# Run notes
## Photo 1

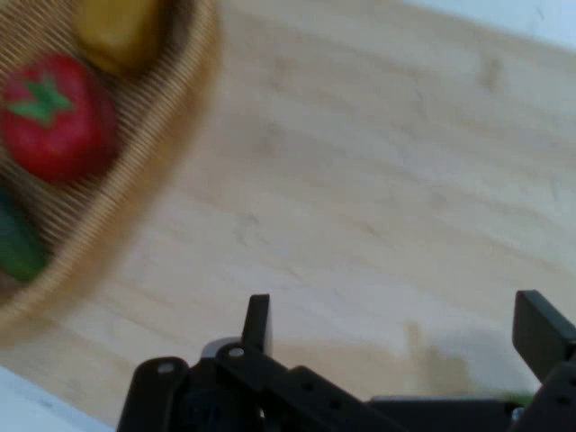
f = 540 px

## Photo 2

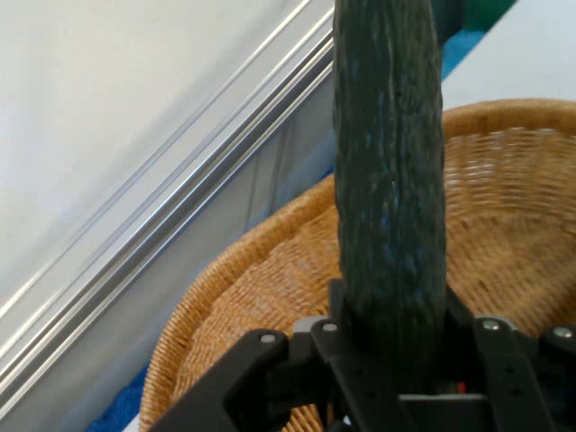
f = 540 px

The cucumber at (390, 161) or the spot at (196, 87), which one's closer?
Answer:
cucumber at (390, 161)
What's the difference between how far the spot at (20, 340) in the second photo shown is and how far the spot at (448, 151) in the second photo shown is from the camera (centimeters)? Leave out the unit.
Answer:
13.6
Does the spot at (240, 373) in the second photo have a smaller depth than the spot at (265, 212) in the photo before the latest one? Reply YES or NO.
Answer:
YES
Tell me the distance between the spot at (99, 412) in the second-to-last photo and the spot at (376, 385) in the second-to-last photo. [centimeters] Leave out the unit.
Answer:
19.0
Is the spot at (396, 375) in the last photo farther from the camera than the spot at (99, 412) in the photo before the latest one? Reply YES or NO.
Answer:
NO
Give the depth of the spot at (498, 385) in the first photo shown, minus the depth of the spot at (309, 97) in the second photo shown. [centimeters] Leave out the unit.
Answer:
-22.8
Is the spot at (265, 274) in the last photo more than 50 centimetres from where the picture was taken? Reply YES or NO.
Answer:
NO
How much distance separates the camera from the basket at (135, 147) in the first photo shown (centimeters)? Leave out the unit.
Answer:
33.1
